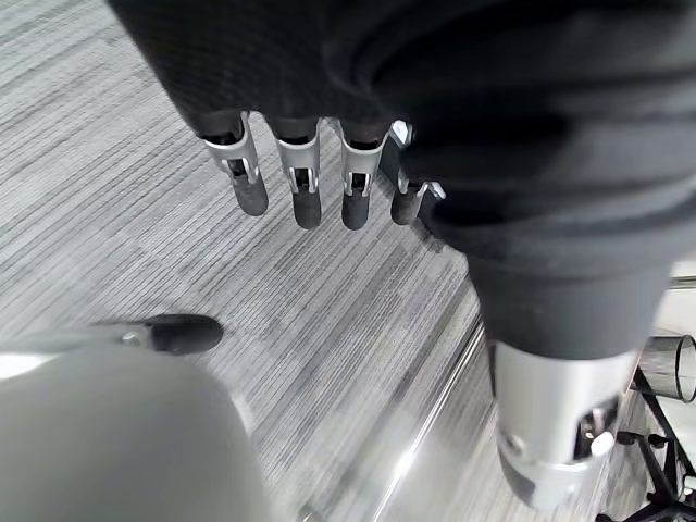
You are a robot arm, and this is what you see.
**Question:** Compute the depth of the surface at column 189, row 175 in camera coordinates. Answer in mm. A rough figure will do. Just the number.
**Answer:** 562

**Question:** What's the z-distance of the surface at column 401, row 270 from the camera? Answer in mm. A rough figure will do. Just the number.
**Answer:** 720

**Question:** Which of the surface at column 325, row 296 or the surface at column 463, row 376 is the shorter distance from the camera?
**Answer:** surface at column 325, row 296

